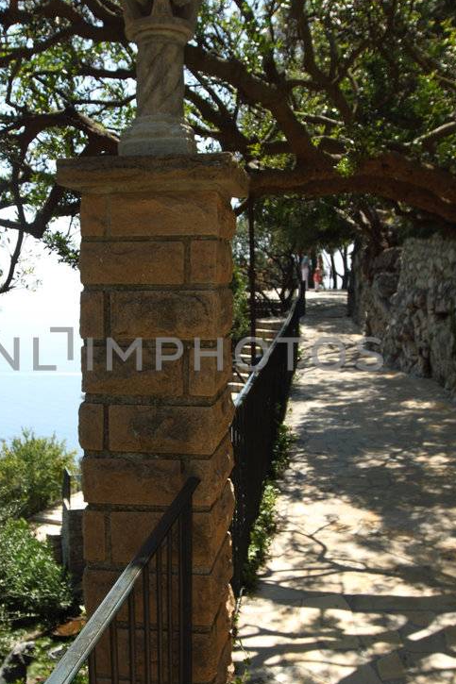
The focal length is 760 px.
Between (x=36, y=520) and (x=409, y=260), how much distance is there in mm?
7436

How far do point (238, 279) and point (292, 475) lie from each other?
23.8 ft

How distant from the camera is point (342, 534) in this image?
5473 millimetres

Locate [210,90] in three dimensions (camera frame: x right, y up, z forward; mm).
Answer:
(-167, 2163, 6582)

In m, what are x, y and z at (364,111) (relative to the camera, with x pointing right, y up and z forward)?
(1.08, 1.84, 6.25)

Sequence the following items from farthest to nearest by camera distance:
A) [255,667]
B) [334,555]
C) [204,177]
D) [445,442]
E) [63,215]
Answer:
[445,442]
[63,215]
[334,555]
[255,667]
[204,177]

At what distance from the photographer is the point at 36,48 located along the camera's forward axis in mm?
5554

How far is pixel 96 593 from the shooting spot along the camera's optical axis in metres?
2.63

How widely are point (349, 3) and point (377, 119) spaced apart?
0.98 meters

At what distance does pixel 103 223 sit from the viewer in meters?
2.45

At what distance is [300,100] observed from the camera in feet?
25.2

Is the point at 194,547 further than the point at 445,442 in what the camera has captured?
No

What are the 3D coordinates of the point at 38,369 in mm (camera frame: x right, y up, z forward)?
(-1777, -256, 6986)

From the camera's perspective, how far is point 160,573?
2262 millimetres

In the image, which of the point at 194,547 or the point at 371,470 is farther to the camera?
the point at 371,470

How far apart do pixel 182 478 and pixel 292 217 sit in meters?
16.0

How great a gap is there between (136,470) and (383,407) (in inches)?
304

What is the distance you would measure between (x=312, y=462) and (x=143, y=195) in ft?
17.3

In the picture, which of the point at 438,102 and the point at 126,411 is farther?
the point at 438,102

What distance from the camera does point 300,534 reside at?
549 cm

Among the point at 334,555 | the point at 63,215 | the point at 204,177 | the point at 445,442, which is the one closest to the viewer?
the point at 204,177

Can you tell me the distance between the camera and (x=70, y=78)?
641cm

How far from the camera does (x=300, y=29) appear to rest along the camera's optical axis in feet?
17.7
